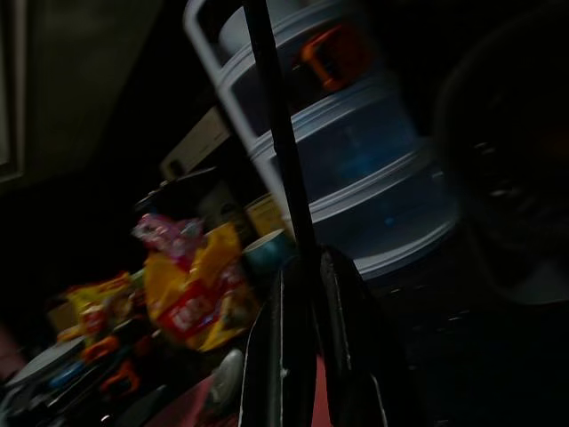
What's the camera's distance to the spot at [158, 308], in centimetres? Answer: 52
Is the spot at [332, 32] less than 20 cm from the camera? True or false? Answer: False.
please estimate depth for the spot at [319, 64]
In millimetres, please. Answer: 399
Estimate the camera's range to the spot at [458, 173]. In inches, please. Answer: 10
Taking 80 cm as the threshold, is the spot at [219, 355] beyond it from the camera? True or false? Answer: False.
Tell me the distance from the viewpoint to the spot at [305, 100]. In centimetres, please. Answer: 44
